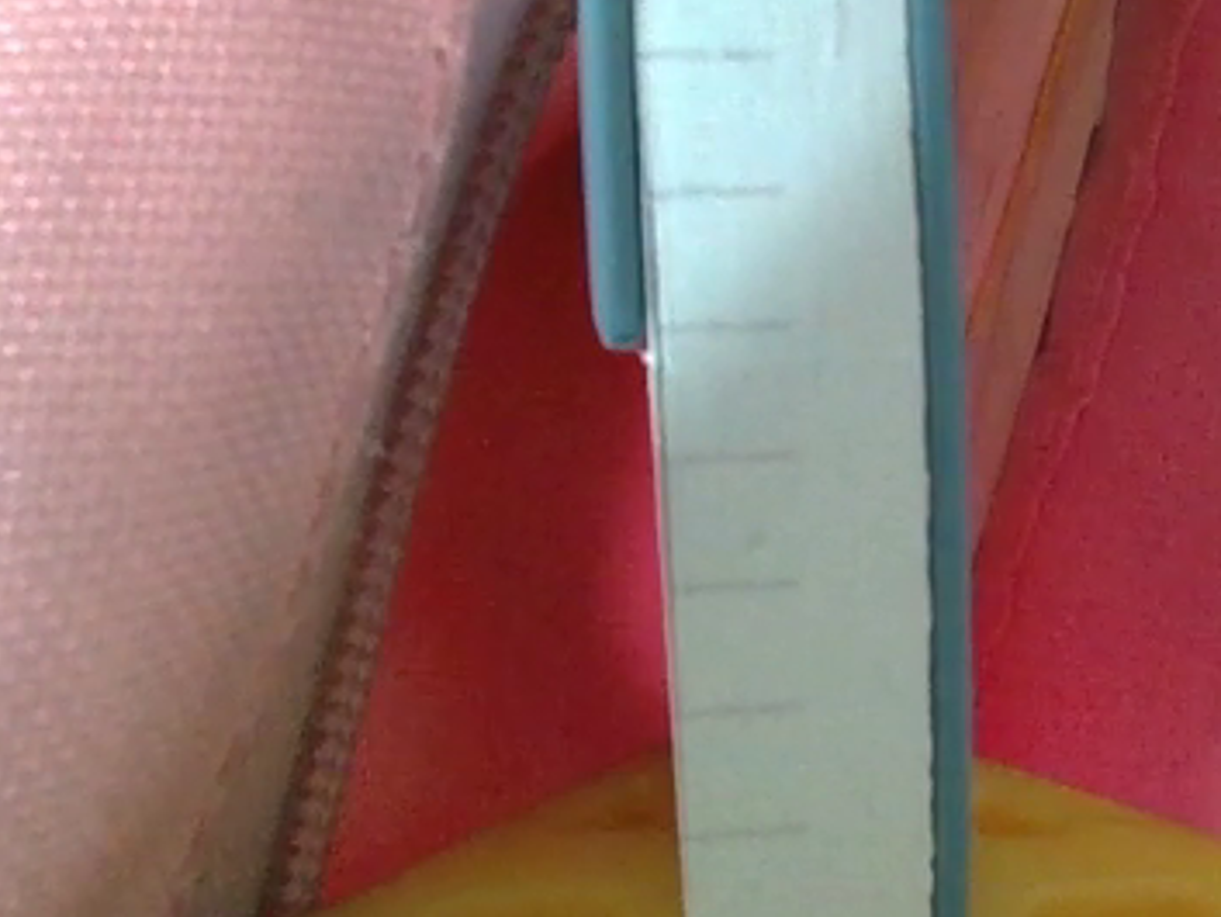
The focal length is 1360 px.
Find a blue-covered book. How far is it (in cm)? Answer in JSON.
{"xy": [783, 337], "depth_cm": 5.6}
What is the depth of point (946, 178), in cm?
5.7
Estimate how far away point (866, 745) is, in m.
0.058
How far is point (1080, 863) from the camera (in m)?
0.073
